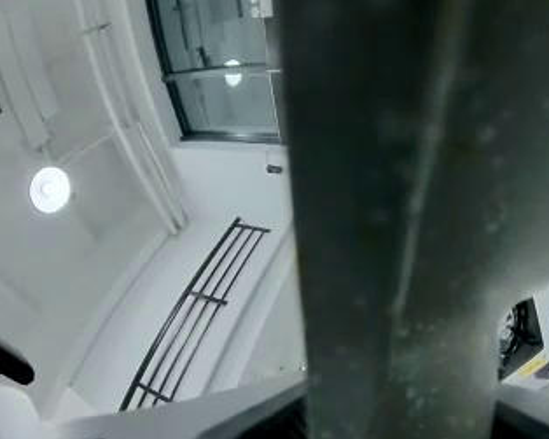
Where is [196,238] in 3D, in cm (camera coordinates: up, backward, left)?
(-28.9, -443.4, 123.5)

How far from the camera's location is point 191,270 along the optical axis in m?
3.933

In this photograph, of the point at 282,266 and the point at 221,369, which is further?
the point at 282,266

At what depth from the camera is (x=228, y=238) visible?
4.226 m

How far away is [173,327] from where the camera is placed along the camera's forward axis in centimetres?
330.1

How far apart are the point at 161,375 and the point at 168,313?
2.600ft

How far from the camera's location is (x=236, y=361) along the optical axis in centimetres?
260.3

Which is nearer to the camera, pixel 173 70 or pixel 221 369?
pixel 221 369

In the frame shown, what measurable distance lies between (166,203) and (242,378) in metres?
3.027

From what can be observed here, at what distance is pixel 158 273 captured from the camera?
162.08 inches

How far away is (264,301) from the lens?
9.941 ft

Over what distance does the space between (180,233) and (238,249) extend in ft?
4.155

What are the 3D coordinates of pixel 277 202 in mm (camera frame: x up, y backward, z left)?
(242, -3817, -32)

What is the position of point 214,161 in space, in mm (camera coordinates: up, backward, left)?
(797, -3920, 856)

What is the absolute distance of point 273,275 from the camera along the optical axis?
128.73 inches

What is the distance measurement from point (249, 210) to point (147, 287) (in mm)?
1857

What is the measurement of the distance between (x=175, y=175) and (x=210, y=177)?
72.8cm

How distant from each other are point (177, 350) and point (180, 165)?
2.619 metres

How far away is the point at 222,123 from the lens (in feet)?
13.174

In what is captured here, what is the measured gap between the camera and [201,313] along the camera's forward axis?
332.1 cm
